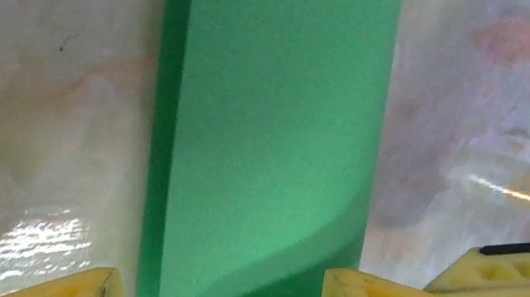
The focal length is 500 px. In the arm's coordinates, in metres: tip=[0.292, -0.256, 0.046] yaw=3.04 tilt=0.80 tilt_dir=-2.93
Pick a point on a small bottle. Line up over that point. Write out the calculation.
Small bottle: pixel (501, 179)
Where the gripper would land: (124, 201)
Gap right in the image ≈ 0.299 m
Gap up in the image ≈ -0.087 m (as if seen from straight overhead; perspective puts the point's pixel above the landing spot)
Image right, in the arm's axes = (cos(yaw), sin(yaw)) = (cos(3.04), sin(3.04)) = (-0.995, 0.101)
Image up, in the arm's axes = (-sin(yaw), cos(yaw)) = (-0.101, -0.995)
Move = gap right × image right + gap up × image up = 0.299 × (-0.995, 0.101) + (-0.087) × (-0.101, -0.995) = (-0.289, 0.117) m
New position = tip + move = (0.292, -0.256) + (-0.289, 0.117) = (0.003, -0.139) m
Distance to move = √((-0.289)² + 0.117²) = 0.312 m
Already lined up (within 0.02 m)? 0.312 ≥ 0.02, so no
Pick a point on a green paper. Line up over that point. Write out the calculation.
Green paper: pixel (281, 25)
Where the gripper would land: (124, 201)
Gap right in the image ≈ 0.039 m
Gap up in the image ≈ 0.040 m
Image right, in the arm's axes = (cos(yaw), sin(yaw)) = (cos(3.04), sin(3.04)) = (-0.995, 0.101)
Image up, in the arm's axes = (-sin(yaw), cos(yaw)) = (-0.101, -0.995)
Move = gap right × image right + gap up × image up = 0.039 × (-0.995, 0.101) + 0.040 × (-0.101, -0.995) = (-0.043, -0.036) m
New position = tip + move = (0.292, -0.256) + (-0.043, -0.036) = (0.249, -0.292) m
Distance to move = √((-0.043)² + (-0.036)²) = 0.056 m
Already lined up (within 0.02 m)? 0.056 ≥ 0.02, so no
